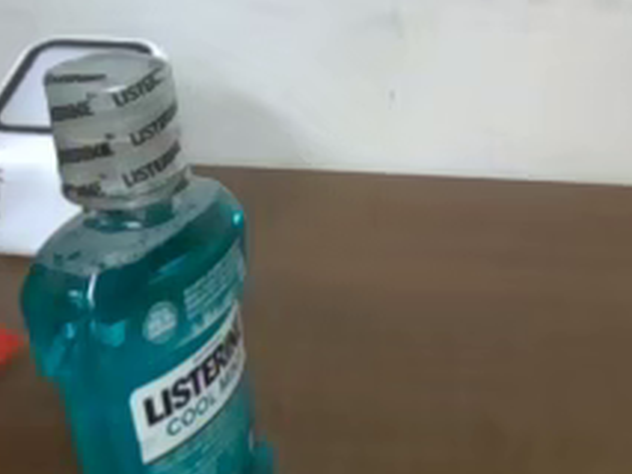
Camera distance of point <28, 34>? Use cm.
66
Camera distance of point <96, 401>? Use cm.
27
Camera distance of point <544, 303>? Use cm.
48
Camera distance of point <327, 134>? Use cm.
65
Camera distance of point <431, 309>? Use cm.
48
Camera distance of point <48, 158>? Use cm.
53
